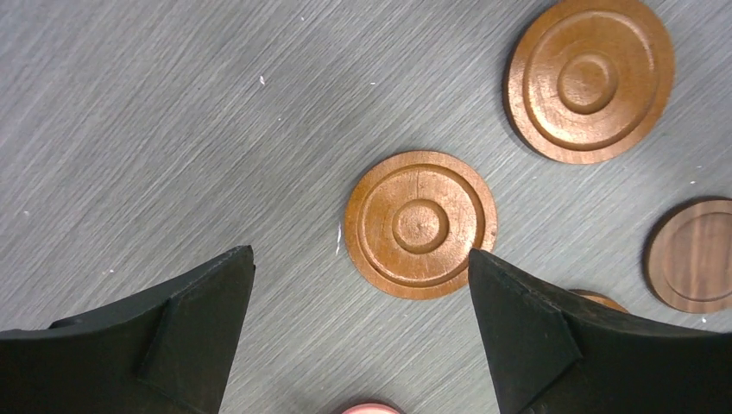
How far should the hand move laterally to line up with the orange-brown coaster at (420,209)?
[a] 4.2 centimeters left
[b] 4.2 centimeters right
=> [b] 4.2 centimeters right
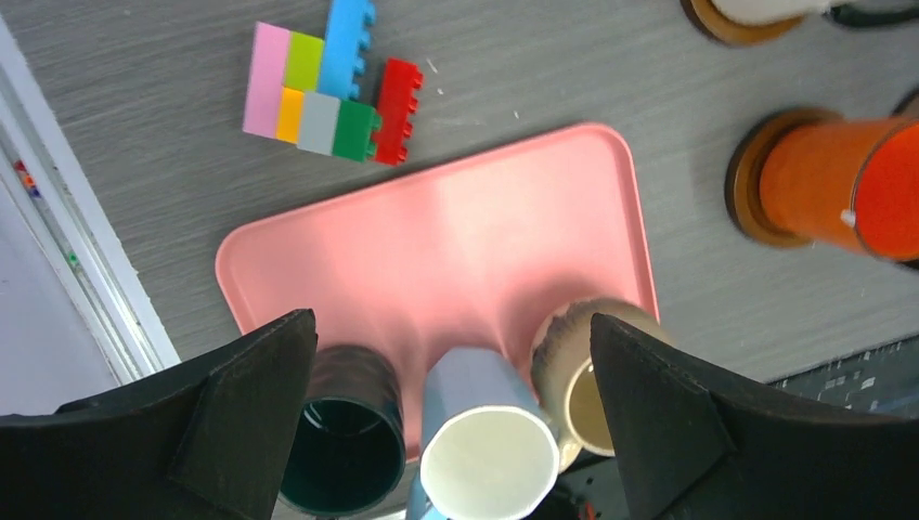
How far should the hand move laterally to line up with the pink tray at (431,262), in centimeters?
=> 1.8 centimeters left.
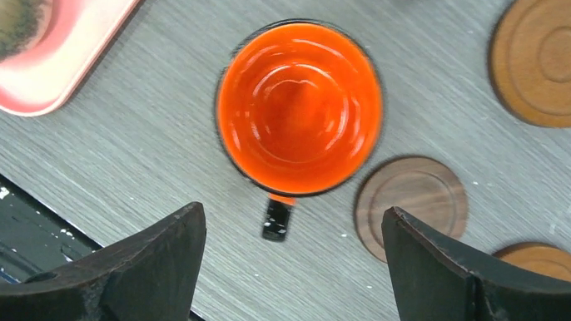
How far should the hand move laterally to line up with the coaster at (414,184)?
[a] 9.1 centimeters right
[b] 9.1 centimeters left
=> [a] 9.1 centimeters right
